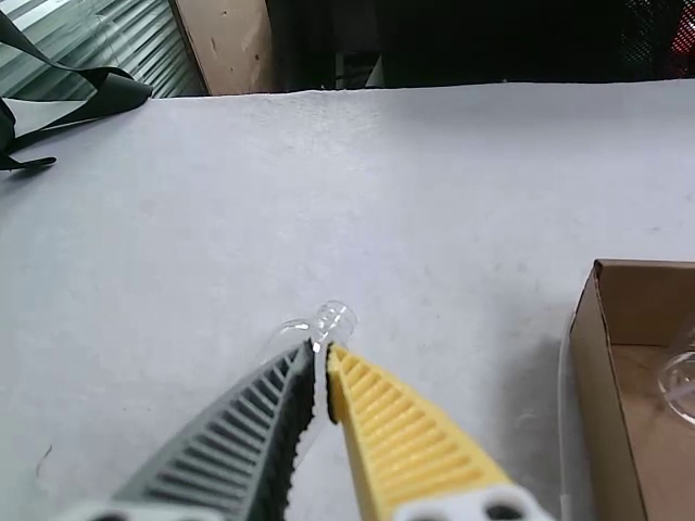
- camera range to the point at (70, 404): 11 inches
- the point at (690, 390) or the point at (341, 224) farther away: The point at (341, 224)
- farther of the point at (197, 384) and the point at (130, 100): The point at (130, 100)
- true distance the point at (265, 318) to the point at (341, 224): 4 inches
